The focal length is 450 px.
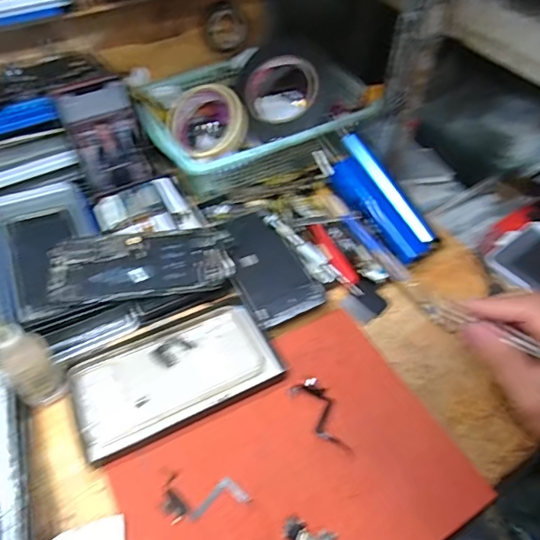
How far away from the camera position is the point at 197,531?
0.328m

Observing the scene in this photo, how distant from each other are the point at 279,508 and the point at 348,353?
0.474 feet

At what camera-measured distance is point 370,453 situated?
13.89 inches

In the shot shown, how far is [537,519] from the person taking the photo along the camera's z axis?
0.753 m

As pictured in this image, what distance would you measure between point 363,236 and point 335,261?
0.041 meters

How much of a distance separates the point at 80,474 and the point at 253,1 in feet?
1.782

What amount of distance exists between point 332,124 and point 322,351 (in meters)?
0.267

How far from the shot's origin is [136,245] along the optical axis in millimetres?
447

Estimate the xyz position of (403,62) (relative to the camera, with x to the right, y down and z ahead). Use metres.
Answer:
(0.128, -0.198, 0.430)

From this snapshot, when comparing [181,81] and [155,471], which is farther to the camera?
[181,81]

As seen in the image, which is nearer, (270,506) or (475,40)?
(270,506)

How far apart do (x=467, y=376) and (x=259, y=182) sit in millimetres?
311

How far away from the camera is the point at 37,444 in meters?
0.367

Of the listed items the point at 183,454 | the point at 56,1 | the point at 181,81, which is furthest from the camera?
the point at 181,81

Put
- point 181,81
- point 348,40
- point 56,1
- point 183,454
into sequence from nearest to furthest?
point 183,454, point 56,1, point 181,81, point 348,40

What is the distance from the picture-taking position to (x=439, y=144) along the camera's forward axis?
82.2 centimetres

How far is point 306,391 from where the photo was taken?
0.393 meters

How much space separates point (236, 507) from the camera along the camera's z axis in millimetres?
338

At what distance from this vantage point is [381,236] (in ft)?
1.541

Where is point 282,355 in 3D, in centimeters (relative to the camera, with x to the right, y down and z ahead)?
(1.2, 8.0, 42.1)

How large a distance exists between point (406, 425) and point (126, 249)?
11.89 inches

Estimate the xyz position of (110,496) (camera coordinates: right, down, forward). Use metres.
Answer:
(-0.121, 0.173, 0.344)
